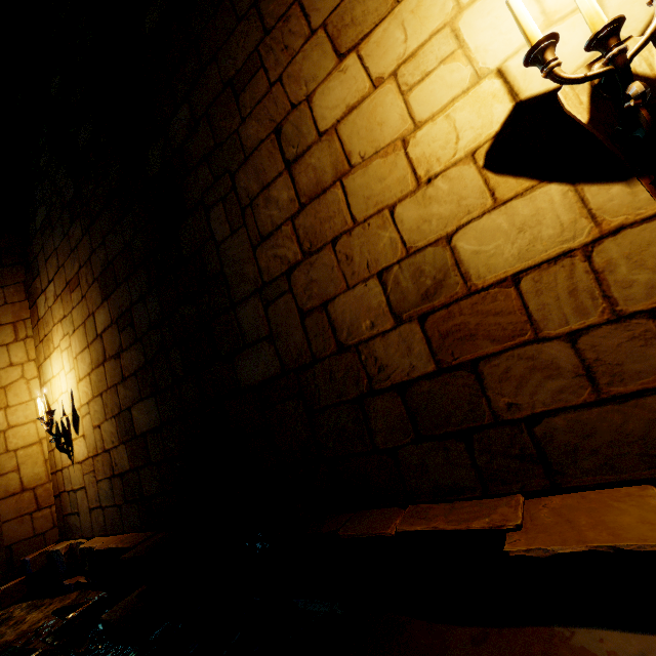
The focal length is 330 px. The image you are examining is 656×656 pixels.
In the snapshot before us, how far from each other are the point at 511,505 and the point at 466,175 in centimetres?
160

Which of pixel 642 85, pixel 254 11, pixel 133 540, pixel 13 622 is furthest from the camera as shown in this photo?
pixel 13 622

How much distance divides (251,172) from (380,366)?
5.86 ft

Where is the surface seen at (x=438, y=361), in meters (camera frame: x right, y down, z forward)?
(0.59, 0.18, 1.77)

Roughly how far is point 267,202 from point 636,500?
258 centimetres

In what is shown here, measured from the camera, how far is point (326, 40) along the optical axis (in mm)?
2125

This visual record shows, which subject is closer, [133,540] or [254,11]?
[254,11]

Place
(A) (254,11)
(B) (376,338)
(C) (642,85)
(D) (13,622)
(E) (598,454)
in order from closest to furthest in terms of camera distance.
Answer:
(C) (642,85), (E) (598,454), (B) (376,338), (A) (254,11), (D) (13,622)

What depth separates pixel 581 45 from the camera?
1399mm

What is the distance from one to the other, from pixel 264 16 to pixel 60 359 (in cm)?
498

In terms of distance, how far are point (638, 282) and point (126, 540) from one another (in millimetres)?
4676

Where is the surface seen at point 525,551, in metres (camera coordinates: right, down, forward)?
(0.74, 0.84, 1.24)

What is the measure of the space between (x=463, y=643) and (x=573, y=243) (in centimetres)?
177

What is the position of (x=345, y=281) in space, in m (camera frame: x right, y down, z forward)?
(0.11, -0.29, 2.07)

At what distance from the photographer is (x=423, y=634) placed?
1.50 meters

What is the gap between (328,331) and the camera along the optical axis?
216 cm

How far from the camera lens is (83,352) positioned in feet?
14.2

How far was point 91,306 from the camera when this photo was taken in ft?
13.6

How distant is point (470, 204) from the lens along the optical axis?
1.66 meters

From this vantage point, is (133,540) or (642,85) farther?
(133,540)

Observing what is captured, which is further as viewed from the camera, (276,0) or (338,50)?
(276,0)

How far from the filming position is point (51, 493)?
16.5 ft

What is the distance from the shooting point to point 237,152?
8.63ft
